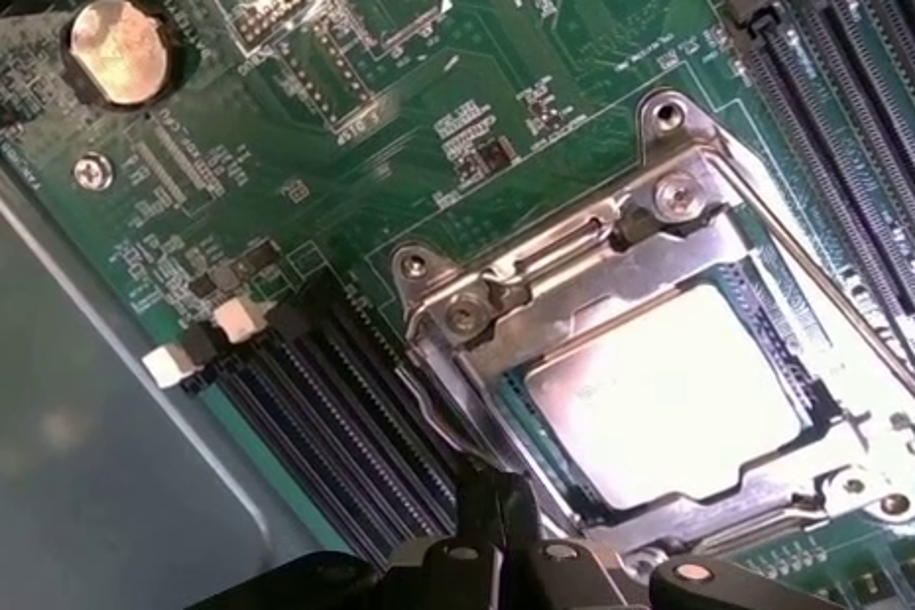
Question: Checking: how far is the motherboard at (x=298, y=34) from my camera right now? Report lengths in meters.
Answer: From the viewpoint of this photo, the motherboard at (x=298, y=34) is 0.145 meters away.

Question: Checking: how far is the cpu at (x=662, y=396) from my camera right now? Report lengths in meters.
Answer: From the viewpoint of this photo, the cpu at (x=662, y=396) is 0.151 meters away.

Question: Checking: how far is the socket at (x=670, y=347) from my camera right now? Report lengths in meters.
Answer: From the viewpoint of this photo, the socket at (x=670, y=347) is 0.147 meters away.

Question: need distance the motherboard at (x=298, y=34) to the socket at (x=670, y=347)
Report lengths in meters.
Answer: Between the motherboard at (x=298, y=34) and the socket at (x=670, y=347), the distance is 0.092 meters.

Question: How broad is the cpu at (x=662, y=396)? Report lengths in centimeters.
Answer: The true width of the cpu at (x=662, y=396) is 4.3 centimeters.

